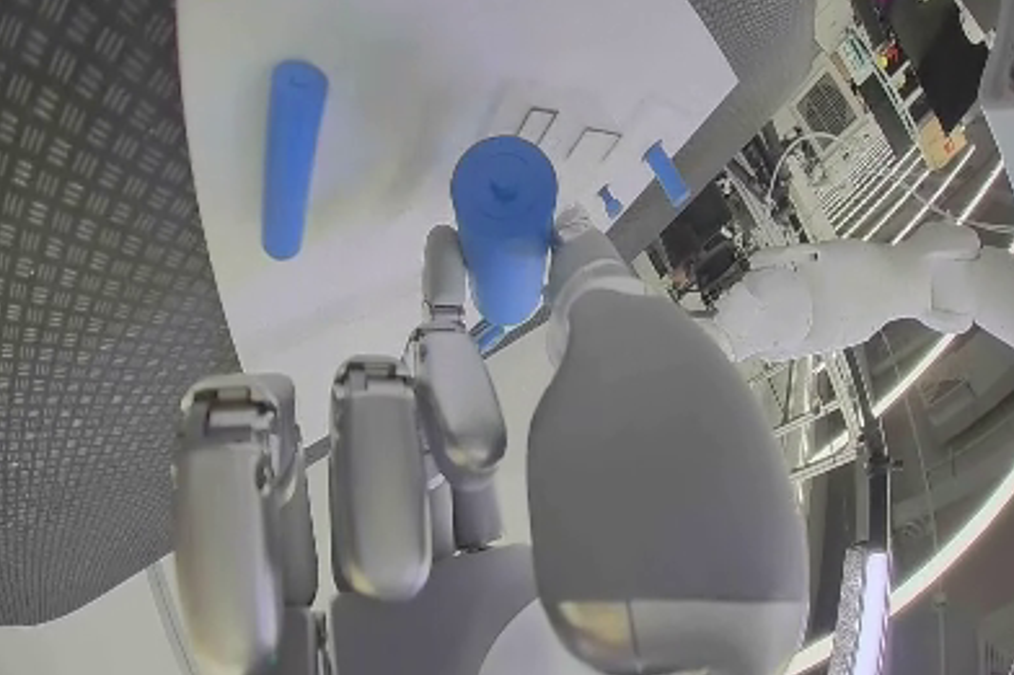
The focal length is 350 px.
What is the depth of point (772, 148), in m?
0.60
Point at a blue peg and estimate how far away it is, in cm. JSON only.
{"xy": [293, 153], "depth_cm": 7.4}
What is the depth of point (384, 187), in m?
0.13
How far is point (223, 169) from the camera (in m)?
0.08
